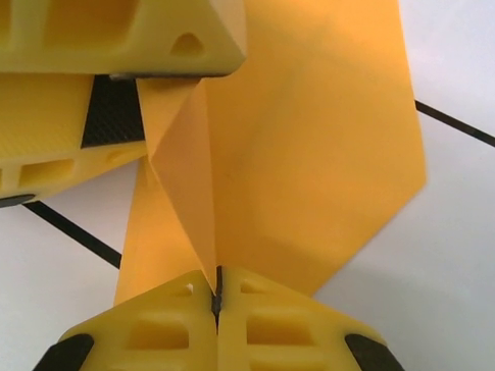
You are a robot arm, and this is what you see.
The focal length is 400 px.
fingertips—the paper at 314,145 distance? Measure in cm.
6.6

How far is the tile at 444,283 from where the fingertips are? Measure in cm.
7.3

